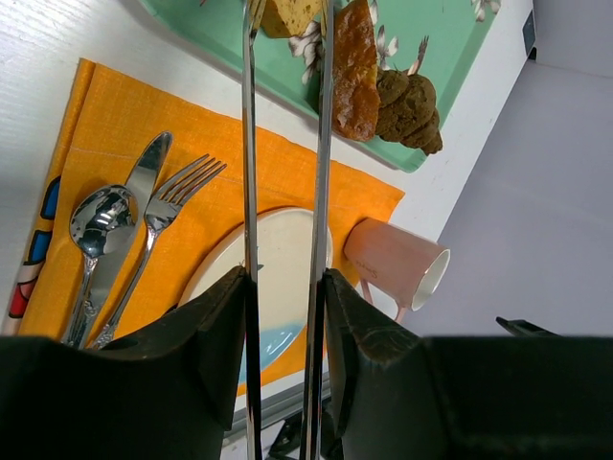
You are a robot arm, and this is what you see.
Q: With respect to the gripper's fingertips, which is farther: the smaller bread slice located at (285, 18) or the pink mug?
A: The pink mug
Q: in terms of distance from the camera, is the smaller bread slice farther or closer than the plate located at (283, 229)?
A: Closer
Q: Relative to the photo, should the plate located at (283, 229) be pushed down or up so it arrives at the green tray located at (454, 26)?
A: Up
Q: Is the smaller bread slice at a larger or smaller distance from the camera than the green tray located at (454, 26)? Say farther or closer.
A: Closer
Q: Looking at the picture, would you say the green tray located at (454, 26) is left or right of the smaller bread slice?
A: Right
